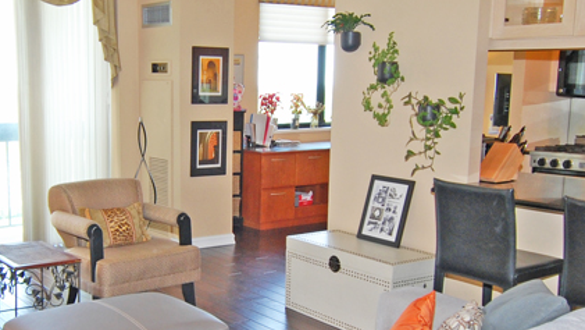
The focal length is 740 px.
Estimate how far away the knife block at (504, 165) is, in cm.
429.7
